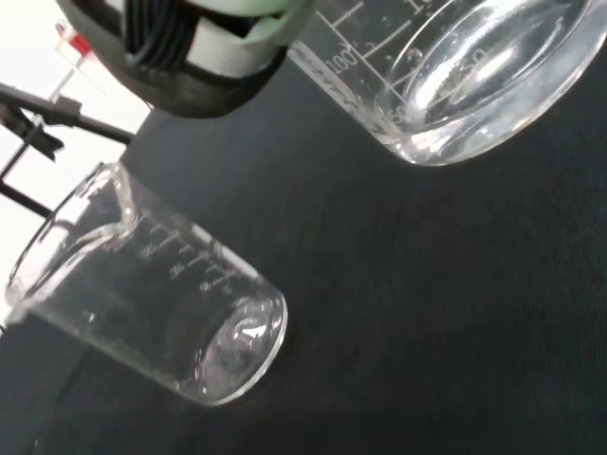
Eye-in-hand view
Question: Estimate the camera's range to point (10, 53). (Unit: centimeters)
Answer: Looks like 432.7 cm.

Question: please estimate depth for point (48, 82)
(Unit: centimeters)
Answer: Looks like 450.3 cm.

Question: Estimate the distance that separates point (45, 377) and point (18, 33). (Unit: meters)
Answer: My estimate is 4.768 m.

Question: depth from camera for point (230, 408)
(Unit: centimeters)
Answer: Close to 24.4 cm.

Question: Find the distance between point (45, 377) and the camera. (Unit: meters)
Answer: It's roughly 0.403 m from the lens.

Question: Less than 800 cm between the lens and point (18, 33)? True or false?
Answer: true

